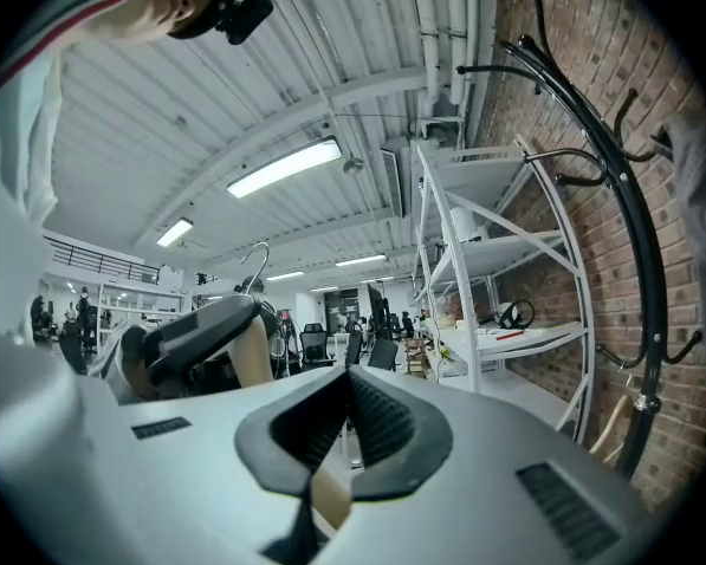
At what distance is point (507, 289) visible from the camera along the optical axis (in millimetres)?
1250

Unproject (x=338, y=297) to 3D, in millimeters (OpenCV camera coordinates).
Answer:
(-364, 381, 4561)

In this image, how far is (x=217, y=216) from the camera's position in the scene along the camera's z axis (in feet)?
8.003

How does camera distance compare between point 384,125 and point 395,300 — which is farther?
point 395,300

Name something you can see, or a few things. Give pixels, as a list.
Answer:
- hanger (330, 498)

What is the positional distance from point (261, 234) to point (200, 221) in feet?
3.886

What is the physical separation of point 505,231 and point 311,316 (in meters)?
4.173

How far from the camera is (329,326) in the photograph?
14.737 feet

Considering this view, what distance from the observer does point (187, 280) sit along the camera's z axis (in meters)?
3.554

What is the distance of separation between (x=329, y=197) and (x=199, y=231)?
260.7cm

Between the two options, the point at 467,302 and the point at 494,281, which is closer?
the point at 467,302

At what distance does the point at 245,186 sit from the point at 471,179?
6.356ft

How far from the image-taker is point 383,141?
1.589 metres

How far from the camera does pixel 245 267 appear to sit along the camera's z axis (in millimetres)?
4017

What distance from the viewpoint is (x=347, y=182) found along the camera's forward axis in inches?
86.53

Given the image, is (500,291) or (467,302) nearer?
(467,302)

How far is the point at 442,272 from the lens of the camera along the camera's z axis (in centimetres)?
100.6

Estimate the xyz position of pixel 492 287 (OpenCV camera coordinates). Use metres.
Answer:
(1.281, 0.051, 1.413)
